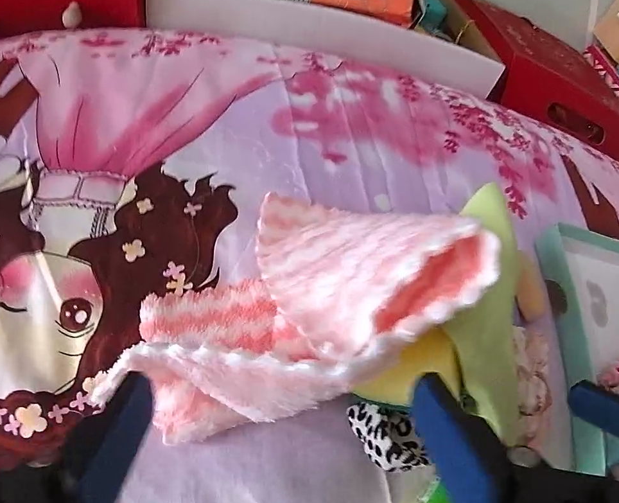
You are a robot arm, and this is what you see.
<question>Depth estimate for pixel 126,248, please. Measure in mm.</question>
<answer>198 mm</answer>
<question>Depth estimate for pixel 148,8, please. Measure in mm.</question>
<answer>328 mm</answer>
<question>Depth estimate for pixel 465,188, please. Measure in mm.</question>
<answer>298 mm</answer>
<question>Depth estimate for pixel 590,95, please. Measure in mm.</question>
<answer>462 mm</answer>
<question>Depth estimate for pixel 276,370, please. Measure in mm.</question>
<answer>105 mm</answer>
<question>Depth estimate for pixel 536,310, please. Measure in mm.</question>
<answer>228 mm</answer>
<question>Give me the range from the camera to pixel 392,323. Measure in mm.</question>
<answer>107 mm</answer>
